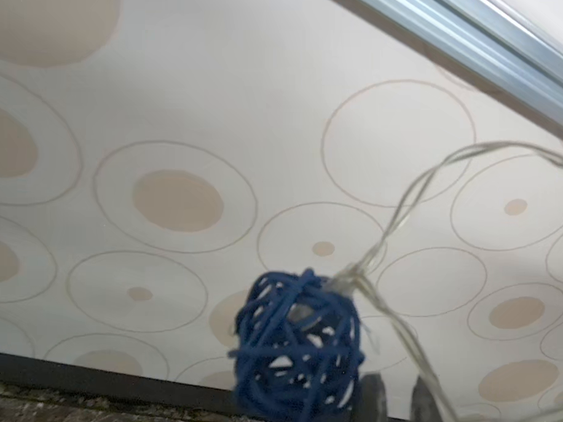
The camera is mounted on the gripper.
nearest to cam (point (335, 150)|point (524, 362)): point (335, 150)
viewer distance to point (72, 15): 231 millimeters
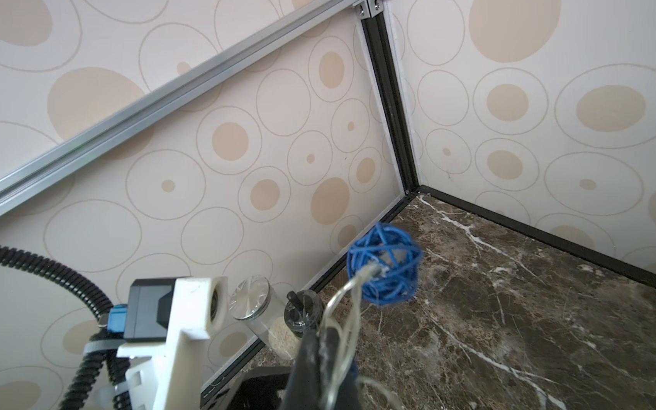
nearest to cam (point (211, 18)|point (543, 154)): point (211, 18)
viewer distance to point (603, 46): 289 millimeters
